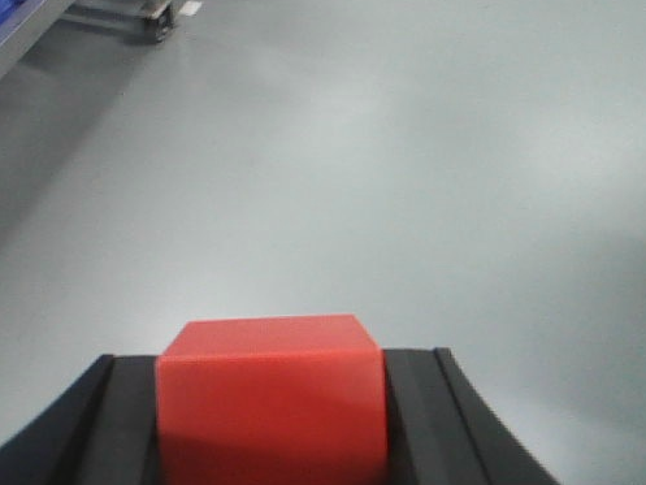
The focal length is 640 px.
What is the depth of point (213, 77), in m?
1.756
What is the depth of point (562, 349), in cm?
125.0
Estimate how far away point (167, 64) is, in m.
1.795
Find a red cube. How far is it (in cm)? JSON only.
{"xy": [271, 405], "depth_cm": 9.8}
